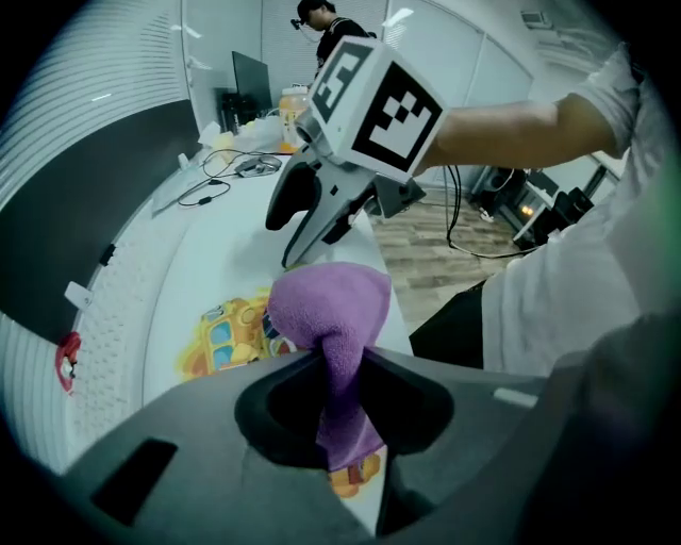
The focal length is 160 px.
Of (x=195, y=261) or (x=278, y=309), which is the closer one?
(x=278, y=309)

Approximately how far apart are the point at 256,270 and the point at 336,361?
0.154 metres

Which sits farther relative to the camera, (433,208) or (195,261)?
(433,208)

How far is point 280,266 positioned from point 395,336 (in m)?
0.156

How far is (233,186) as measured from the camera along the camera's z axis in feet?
0.991

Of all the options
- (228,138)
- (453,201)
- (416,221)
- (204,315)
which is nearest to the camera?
(204,315)

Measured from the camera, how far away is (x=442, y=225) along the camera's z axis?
1609 mm

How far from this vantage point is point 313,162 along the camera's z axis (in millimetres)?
135

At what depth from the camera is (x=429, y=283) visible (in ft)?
3.735

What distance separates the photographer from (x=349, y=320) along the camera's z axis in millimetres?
90

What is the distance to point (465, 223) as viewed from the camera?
5.651 ft

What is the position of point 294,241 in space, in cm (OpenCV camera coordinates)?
(-4.4, -2.7, 14.6)

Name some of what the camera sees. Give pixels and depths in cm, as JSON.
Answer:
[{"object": "purple cloth", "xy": [333, 308], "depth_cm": 9.4}]

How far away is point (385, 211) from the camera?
0.426 feet

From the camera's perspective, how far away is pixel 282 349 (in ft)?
0.456

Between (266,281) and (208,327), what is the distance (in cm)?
8.4

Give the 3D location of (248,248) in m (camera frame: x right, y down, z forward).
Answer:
(-0.129, -0.030, 0.206)

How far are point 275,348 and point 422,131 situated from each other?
210 millimetres
